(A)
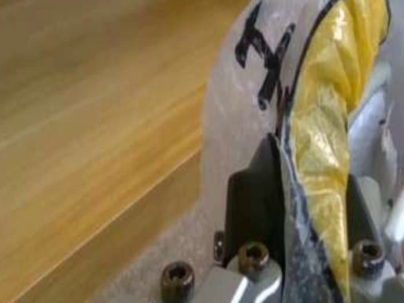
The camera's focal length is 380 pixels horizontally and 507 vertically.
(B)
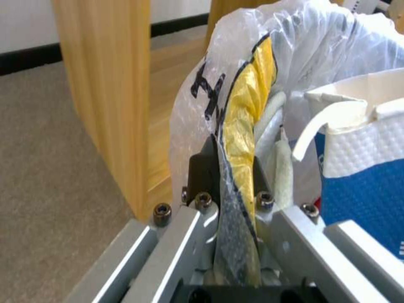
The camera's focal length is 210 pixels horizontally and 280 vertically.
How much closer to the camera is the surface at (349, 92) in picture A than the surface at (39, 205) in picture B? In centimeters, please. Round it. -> 40 centimetres
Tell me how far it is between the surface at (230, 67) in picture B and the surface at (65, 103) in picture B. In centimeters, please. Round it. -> 76 centimetres
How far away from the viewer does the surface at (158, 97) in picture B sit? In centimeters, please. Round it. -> 60 centimetres
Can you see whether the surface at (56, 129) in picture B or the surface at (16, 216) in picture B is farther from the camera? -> the surface at (56, 129) in picture B
